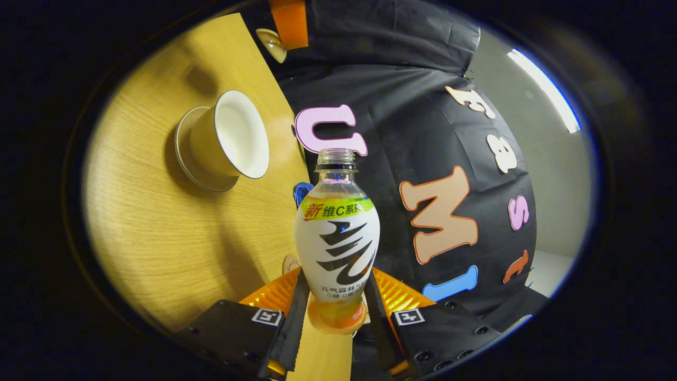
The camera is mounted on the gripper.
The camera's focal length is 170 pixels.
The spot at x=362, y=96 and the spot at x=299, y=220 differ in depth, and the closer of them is the spot at x=299, y=220.
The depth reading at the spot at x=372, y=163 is 70 centimeters.
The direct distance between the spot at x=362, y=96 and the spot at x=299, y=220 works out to 96 centimeters.
